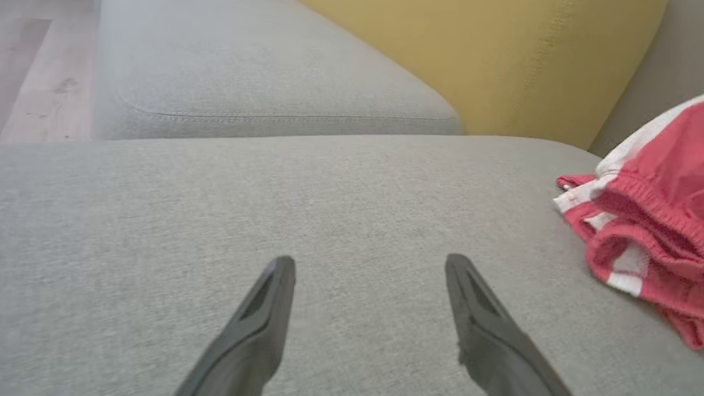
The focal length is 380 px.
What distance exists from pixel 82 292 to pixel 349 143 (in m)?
0.266

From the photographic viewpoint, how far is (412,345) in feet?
0.573

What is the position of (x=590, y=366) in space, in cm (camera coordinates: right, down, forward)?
(12.7, 9.0, 18.7)

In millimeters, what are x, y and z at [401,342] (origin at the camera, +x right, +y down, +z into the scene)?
(23, 69, 175)

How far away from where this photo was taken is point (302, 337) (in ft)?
0.550

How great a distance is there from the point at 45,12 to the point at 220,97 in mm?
2056

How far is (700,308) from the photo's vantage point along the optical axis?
8.51 inches

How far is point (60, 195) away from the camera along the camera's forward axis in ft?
0.741

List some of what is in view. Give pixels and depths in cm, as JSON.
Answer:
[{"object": "garment", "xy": [703, 212], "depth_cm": 22.0}, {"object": "yellow back cushion", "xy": [478, 26], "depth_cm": 71.4}]

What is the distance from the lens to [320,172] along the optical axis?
304 mm

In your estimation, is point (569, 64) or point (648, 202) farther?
point (569, 64)

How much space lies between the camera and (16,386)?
13.0cm

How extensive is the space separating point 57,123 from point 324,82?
0.883m

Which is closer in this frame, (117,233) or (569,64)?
(117,233)

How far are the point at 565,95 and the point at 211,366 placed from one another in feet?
2.491

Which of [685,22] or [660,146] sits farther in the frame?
[685,22]

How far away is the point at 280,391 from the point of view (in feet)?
0.476

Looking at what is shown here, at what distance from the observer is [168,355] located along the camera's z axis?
150 mm
